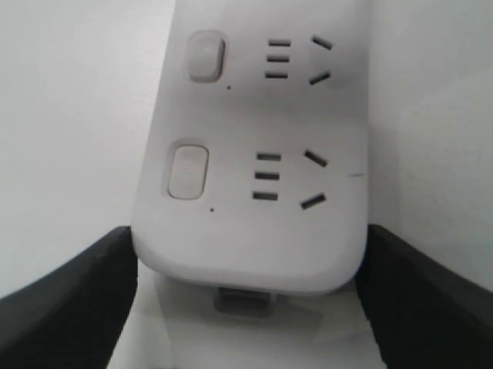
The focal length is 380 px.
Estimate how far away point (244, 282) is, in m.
0.107
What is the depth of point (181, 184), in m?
0.117
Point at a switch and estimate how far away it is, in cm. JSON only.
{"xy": [187, 178], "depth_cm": 11.7}
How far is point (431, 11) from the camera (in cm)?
16.6
